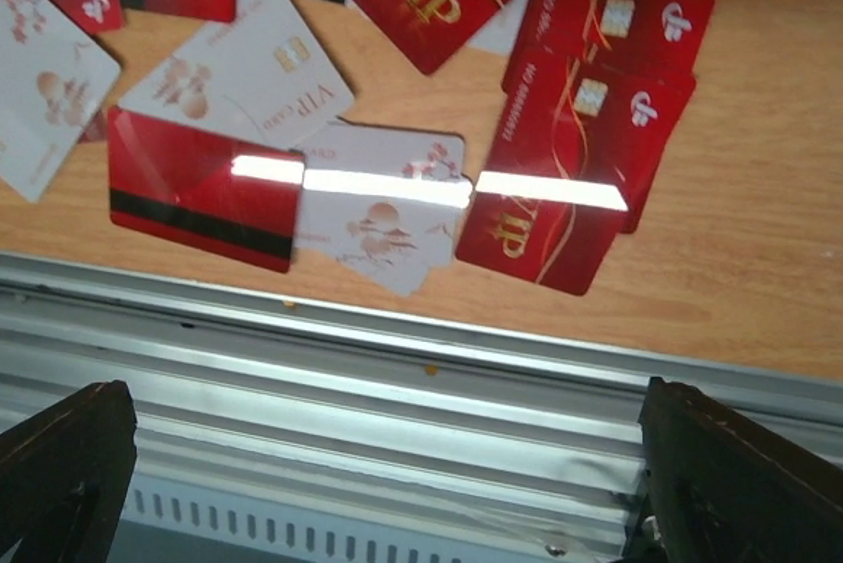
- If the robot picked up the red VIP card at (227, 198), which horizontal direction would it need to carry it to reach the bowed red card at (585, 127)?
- right
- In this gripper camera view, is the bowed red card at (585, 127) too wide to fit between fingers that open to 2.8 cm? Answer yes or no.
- yes
